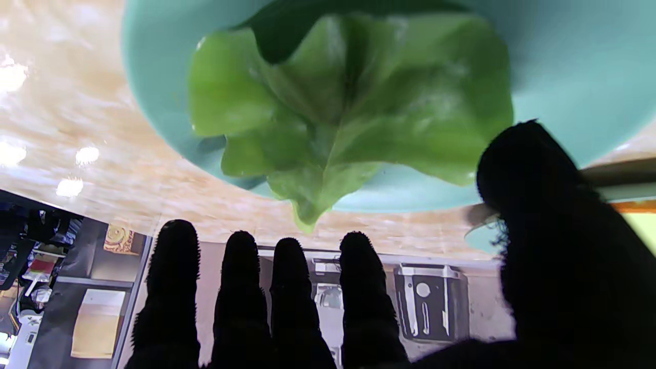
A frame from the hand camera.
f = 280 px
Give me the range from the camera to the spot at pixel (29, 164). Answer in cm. I'd say 26.5 centimetres.
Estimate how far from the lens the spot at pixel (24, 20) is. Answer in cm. Around 10.8 centimetres.
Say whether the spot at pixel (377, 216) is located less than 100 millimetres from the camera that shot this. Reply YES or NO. NO
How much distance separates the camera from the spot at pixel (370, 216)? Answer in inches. Approximately 11.4 inches.
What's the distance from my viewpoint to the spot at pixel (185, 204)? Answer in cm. 33.2 centimetres from the camera.
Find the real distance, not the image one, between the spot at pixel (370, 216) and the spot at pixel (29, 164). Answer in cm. My estimate is 33.7 centimetres.
